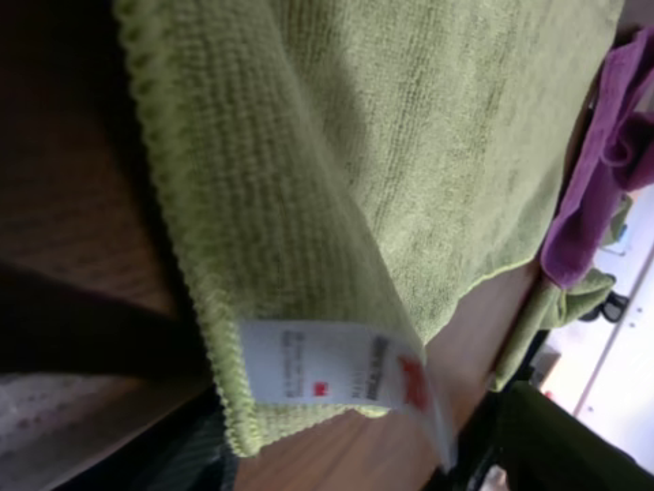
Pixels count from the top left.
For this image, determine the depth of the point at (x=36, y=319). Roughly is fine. 7 cm
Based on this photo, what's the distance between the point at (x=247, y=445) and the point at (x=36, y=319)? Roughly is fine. 5 cm
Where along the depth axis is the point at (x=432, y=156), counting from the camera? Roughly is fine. 14 cm
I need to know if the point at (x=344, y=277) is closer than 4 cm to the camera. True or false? false
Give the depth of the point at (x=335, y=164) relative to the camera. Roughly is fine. 10 cm
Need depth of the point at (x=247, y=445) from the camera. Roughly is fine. 9 cm
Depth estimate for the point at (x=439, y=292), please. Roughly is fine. 19 cm
